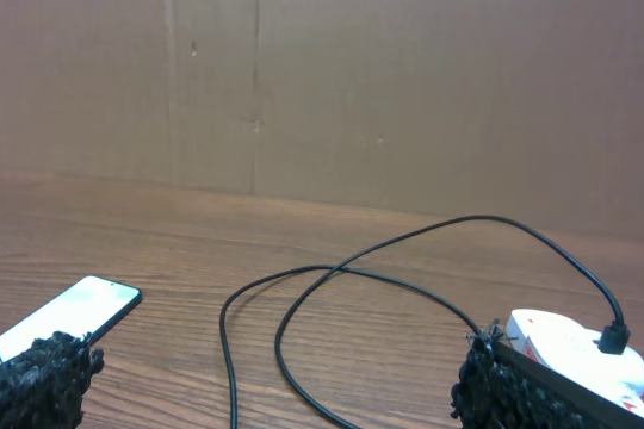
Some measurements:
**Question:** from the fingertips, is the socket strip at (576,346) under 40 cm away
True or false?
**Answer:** true

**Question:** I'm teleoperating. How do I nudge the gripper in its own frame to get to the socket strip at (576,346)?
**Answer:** right by 21.7 cm, down by 13.5 cm, forward by 14.6 cm

